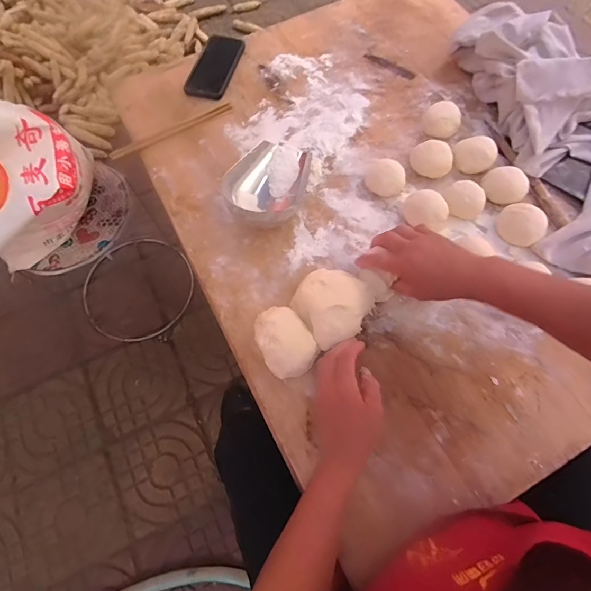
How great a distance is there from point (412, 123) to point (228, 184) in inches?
14.66

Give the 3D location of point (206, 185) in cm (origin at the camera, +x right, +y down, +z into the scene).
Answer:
(-15.3, -18.8, 64.8)

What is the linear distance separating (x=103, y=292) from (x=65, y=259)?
463mm

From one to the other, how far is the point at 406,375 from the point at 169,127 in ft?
1.906

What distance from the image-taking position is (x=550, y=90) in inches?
24.02

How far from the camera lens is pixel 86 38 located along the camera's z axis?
59.50 inches

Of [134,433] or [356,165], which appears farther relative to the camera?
[134,433]

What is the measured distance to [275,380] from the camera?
0.513 metres

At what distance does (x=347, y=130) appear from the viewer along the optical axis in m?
0.693

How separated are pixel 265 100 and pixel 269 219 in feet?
0.987

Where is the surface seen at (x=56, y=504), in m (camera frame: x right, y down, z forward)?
(-0.631, 0.552, 1.000)

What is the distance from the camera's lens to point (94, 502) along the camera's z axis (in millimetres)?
991

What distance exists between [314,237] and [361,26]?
1.793ft

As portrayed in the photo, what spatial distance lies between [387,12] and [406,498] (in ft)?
3.090

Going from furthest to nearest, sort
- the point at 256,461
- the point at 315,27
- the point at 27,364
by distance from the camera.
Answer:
the point at 27,364 > the point at 315,27 > the point at 256,461

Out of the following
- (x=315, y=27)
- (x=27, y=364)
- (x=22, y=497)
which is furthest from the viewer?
(x=27, y=364)

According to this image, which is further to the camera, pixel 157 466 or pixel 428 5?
pixel 157 466

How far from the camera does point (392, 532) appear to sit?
448 millimetres

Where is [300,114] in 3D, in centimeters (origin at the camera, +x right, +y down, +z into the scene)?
(0.9, -34.0, 71.0)

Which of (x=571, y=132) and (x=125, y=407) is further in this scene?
(x=125, y=407)

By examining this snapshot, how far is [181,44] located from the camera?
162.4cm

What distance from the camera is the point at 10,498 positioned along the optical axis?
39.31 inches

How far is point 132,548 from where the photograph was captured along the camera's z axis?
94.7cm
